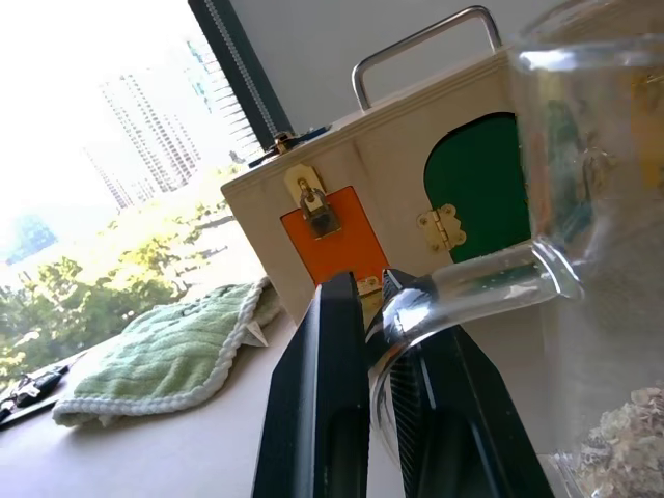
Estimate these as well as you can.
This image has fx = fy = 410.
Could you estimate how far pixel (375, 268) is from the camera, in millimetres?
253

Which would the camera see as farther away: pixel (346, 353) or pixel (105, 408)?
pixel (105, 408)

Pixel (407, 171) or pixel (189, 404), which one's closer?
pixel (407, 171)

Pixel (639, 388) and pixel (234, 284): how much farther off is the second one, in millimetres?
252

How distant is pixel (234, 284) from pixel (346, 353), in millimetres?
320

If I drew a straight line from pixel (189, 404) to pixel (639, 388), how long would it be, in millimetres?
256

